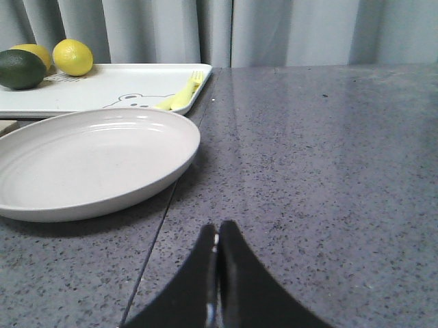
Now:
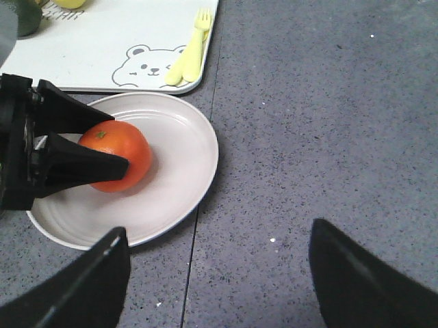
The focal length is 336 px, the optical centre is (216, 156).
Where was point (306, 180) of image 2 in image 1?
[300, 176]
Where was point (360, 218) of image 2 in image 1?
[368, 204]
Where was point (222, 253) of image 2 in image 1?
[196, 235]
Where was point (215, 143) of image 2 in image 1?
[197, 134]
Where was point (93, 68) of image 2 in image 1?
[82, 106]
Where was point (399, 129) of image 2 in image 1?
[397, 141]
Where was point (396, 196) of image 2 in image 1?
[407, 187]
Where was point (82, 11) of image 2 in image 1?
[84, 78]
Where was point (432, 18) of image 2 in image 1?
[410, 81]
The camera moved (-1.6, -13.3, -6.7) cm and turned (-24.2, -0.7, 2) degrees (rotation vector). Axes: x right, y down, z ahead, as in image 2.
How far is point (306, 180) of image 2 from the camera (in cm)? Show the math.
Match in image 1: (300, 176)
Lens distortion: small
Without the rotation = (300, 176) rotated by (24.2, 0.7, -2) degrees = (309, 25)
Disparity in y = 25 − 180 = -155 px
Pixels from centre = 25 − 156 = -131 px
Depth = (focal length × move down − pixels from centre × move ahead) / disparity = (336 × (-13.3) − (-131) × (-6.7)) / (-155) = (-4468.8 − 877.7) / (-155) = -5346.5 / (-155) = 34.5 cm
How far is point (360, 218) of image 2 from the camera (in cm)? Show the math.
Match in image 1: (368, 204)
Lens distortion: small
Without the rotation = (368, 204) rotated by (24.2, 0.7, -2) degrees = (377, 53)
Disparity in y = 53 − 218 = -165 px
Pixels from centre = 53 − 156 = -103 px
Depth = (focal length × move down − pixels from centre × move ahead) / disparity = (336 × (-13.3) − (-103) × (-6.7)) / (-165) = (-4468.8 − 690.1) / (-165) = -5158.9 / (-165) = 31.3 cm
